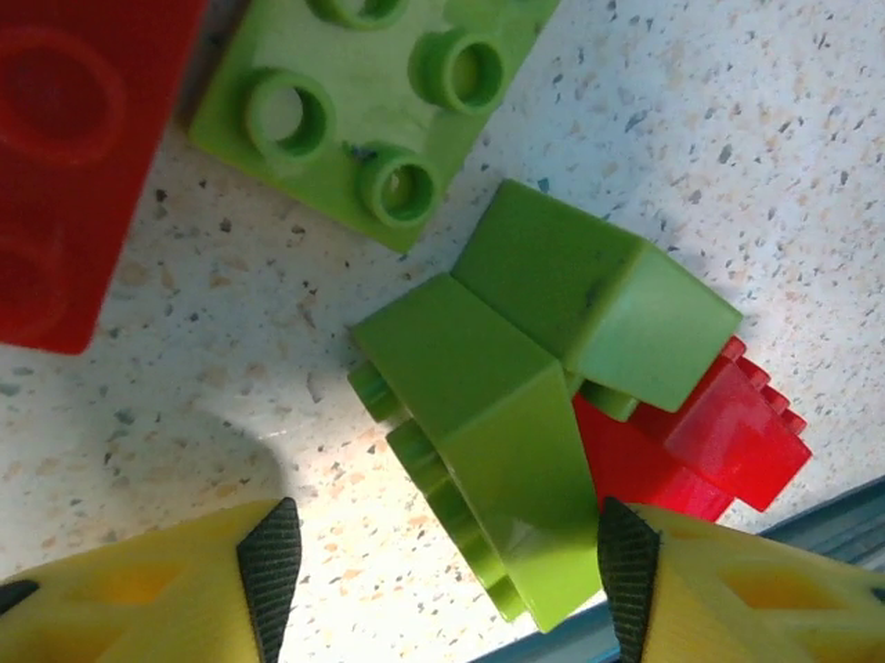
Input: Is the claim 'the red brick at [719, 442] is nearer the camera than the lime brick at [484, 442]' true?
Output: no
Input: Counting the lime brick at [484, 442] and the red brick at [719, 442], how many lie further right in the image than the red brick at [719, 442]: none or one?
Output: none
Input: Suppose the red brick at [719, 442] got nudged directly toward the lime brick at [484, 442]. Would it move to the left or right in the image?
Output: left
